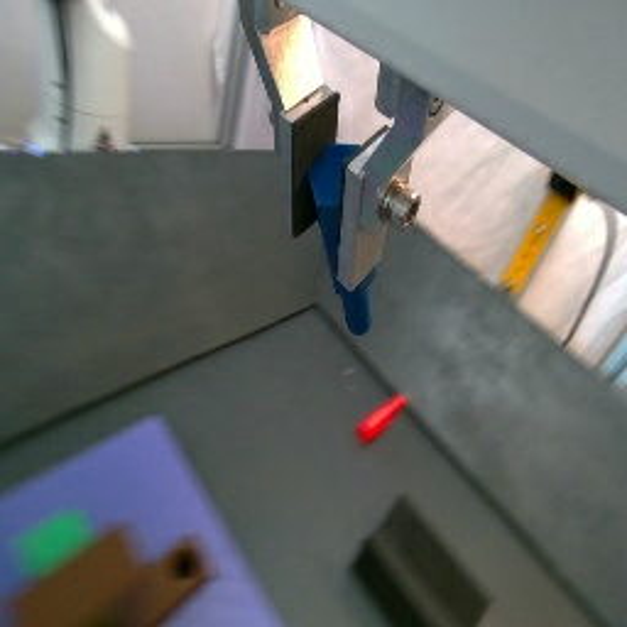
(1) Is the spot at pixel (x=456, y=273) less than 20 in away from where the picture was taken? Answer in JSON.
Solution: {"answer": false}
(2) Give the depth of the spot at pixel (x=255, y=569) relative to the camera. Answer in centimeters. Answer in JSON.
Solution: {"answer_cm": 37.4}
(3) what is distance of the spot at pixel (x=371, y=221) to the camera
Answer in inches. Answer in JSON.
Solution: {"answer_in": 4.5}
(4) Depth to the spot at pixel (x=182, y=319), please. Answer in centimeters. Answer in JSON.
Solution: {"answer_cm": 50.0}
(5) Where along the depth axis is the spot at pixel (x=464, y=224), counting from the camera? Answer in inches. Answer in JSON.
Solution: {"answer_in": 28.0}
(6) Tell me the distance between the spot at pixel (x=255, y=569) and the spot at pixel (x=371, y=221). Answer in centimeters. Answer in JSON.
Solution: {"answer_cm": 34.0}
